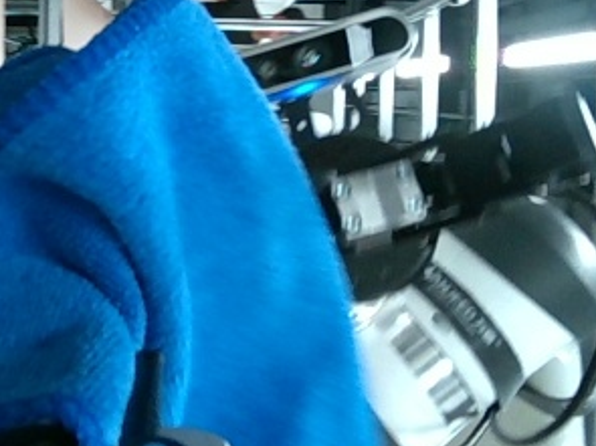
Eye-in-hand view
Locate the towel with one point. (120, 223)
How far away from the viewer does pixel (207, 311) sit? 19.7 cm
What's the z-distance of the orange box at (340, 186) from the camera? not visible
